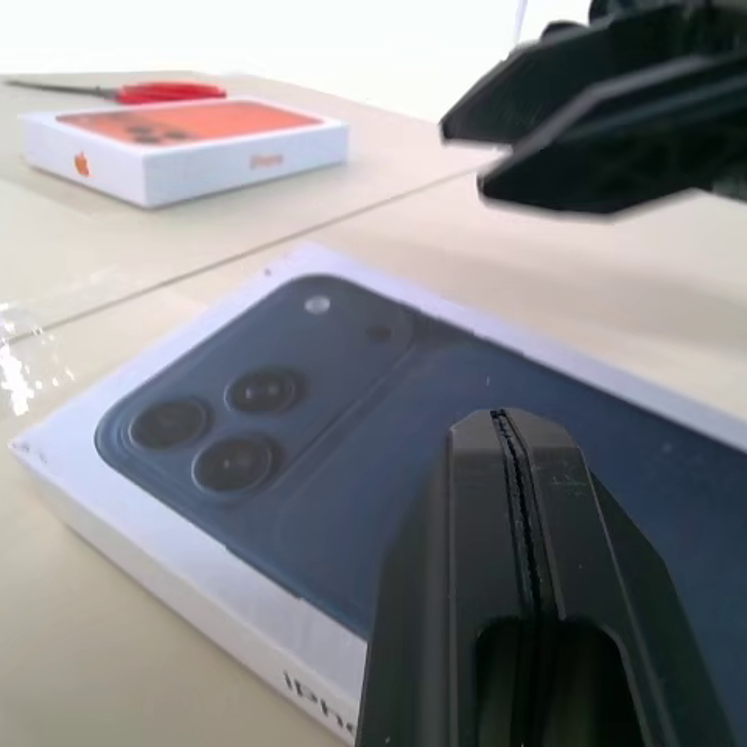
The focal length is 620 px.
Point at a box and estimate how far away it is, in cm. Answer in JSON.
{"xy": [154, 154], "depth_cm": 31.0}
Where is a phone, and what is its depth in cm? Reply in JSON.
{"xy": [290, 436], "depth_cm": 13.6}
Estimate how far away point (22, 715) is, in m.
0.106
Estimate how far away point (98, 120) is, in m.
0.340
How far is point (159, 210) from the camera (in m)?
0.317
